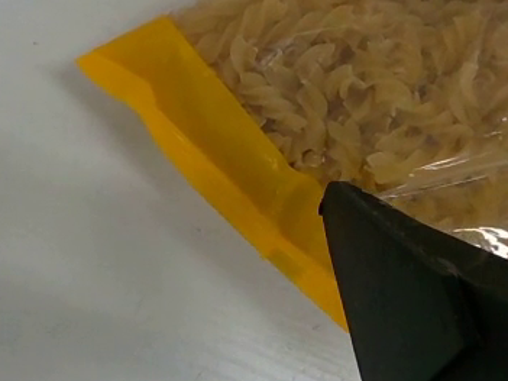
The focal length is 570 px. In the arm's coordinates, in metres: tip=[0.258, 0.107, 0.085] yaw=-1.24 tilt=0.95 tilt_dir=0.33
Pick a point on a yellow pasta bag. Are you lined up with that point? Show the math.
Yellow pasta bag: at (442, 55)
Going straight down, the gripper lands at: (174, 185)
Offset right in the picture ≈ 0.083 m
Offset up in the picture ≈ 0.040 m
Picture right, in the arm's axes = (cos(yaw), sin(yaw)) = (cos(-1.24), sin(-1.24)) = (0.325, -0.946)
Picture up, in the arm's axes = (-sin(yaw), cos(yaw)) = (0.946, 0.325)
Move = offset right × picture right + offset up × picture up = 0.083 × (0.325, -0.946) + 0.040 × (0.946, 0.325) = (0.065, -0.066) m
Target = tip + move = (0.258, 0.107) + (0.065, -0.066) = (0.323, 0.041) m
Length of the move = √(0.065² + (-0.066)²) = 0.093 m
Lined up (within 0.02 m)? 0.093 ≥ 0.02, so no
